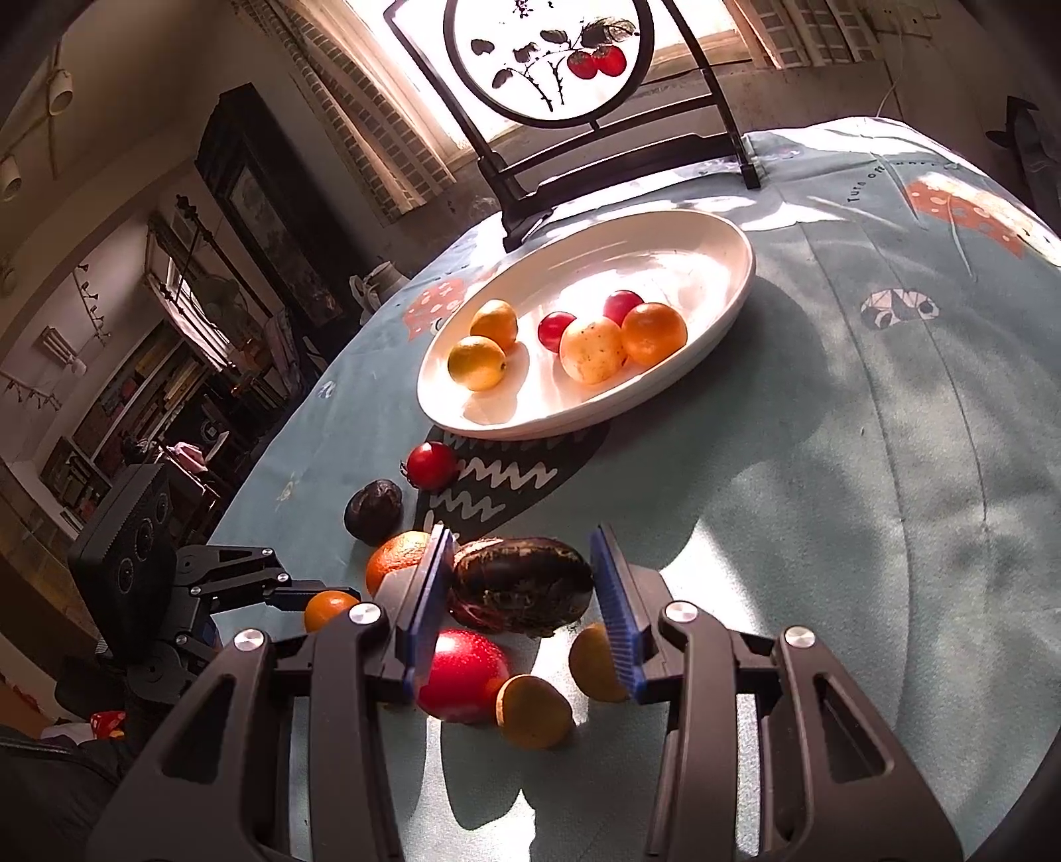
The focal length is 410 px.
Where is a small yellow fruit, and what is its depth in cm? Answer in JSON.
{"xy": [477, 360], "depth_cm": 26.9}
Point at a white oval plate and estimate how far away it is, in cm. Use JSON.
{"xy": [690, 261], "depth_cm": 27.1}
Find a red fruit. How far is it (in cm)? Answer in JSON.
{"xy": [469, 668], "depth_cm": 12.4}
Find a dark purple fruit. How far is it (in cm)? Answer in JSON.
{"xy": [373, 510], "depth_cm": 23.9}
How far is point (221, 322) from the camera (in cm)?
202.7
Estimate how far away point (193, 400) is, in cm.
328.2
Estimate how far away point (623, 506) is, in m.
0.177
